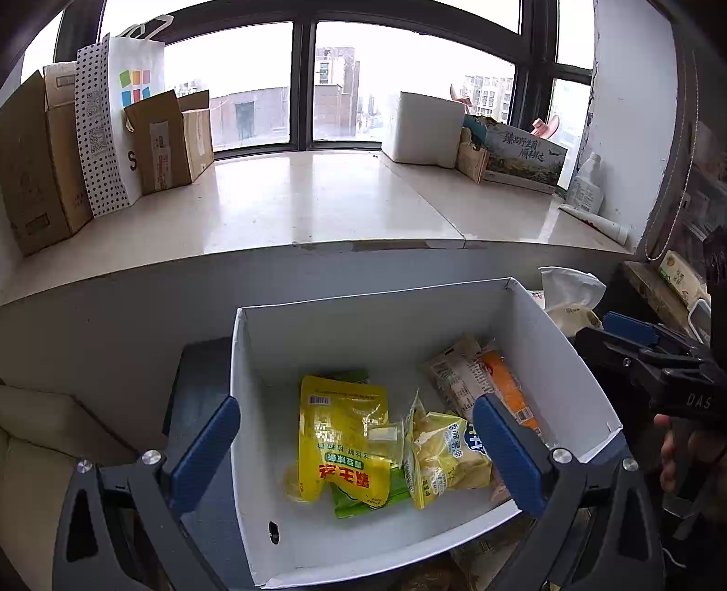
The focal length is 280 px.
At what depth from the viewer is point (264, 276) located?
0.975 feet

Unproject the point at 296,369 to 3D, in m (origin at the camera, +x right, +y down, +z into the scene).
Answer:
(-0.069, 0.076, 0.279)

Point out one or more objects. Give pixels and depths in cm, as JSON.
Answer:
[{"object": "yellow pouch", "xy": [343, 437], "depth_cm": 22.2}, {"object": "jelly cup", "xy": [385, 440], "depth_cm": 22.7}, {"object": "white box", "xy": [567, 345], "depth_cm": 21.6}]

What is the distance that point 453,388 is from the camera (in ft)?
0.89

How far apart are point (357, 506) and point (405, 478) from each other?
4.9cm

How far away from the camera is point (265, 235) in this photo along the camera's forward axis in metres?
0.30

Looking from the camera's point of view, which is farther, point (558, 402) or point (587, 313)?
point (587, 313)

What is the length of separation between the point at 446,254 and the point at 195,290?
11.86 inches

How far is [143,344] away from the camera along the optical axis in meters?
0.31

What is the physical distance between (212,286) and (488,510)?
0.38 metres

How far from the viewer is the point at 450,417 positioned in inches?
8.85

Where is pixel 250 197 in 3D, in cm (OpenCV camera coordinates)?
(-17.5, -15.5, 39.8)

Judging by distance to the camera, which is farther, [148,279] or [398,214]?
[398,214]

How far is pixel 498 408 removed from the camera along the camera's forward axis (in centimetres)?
8.9

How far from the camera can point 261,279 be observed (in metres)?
0.30

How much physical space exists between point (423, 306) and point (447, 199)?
256mm

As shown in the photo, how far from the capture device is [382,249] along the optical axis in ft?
1.03
